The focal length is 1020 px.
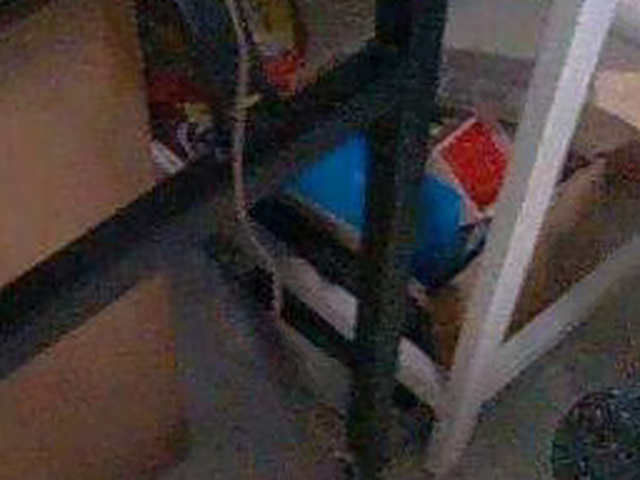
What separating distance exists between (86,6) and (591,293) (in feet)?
1.765

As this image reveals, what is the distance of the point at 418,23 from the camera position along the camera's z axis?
50.8cm

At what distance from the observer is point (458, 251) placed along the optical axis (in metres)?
0.857

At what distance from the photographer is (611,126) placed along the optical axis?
0.965 m

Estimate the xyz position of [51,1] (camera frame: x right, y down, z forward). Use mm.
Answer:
(-126, -112, 473)

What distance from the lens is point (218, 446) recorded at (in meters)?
0.906

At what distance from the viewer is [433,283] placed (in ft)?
2.789

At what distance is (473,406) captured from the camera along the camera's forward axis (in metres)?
0.846

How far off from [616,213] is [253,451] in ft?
1.318

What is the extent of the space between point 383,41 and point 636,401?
44.1cm

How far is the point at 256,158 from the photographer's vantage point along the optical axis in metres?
0.484

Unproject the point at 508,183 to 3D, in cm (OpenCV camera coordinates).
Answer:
(11.1, -3.2, 64.6)

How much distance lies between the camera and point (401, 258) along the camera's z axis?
0.635m

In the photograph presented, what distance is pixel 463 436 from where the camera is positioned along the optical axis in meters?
0.875

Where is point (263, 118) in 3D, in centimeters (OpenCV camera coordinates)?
(-2.8, -5.7, 49.8)

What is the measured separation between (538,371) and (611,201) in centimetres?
17.2
